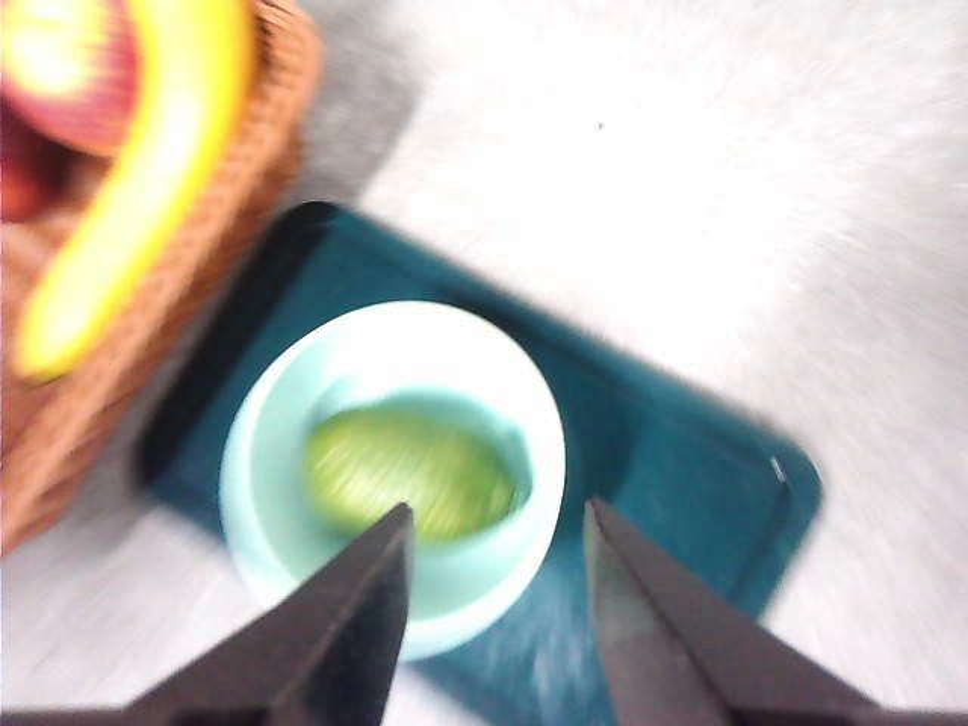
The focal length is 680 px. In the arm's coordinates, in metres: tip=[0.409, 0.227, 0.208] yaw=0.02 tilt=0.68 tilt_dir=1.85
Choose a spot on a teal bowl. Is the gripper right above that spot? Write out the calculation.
Teal bowl: pixel (384, 351)
Going straight down, the gripper lands at: (575, 542)
Gap right in the image ~ -0.068 m
Gap up in the image ~ 0.069 m
Image right, in the arm's axes = (cos(yaw), sin(yaw)) = (cos(0.02), sin(0.02)) = (1.000, 0.020)
Image up, in the arm's axes = (-sin(yaw), cos(yaw)) = (-0.020, 1.000)
Move = gap right * image right + gap up * image up = -0.068 * (1.000, 0.020) + 0.069 * (-0.020, 1.000) = (-0.069, 0.068) m
Goal = tip + move = (0.409, 0.227) + (-0.069, 0.068) = (0.340, 0.295) m
Distance to move = sqrt((-0.069)**2 + 0.068**2) = 0.097 m
Lined up (within 0.02 m)? 0.097 >= 0.02, so no
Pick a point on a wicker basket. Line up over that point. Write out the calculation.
Wicker basket: pixel (58, 422)
Going straight down, the gripper lands at: (575, 542)
Gap right in the image ~ -0.187 m
Gap up in the image ~ 0.041 m
Image right, in the arm's axes = (cos(yaw), sin(yaw)) = (cos(0.02), sin(0.02)) = (1.000, 0.020)
Image up, in the arm's axes = (-sin(yaw), cos(yaw)) = (-0.020, 1.000)
Move = gap right * image right + gap up * image up = -0.187 * (1.000, 0.020) + 0.041 * (-0.020, 1.000) = (-0.188, 0.037) m
Goal = tip + move = (0.409, 0.227) + (-0.188, 0.037) = (0.221, 0.264) m
Distance to move = sqrt((-0.188)**2 + 0.037**2) = 0.192 m
Lined up already (within 0.02 m)? 0.192 >= 0.02, so no
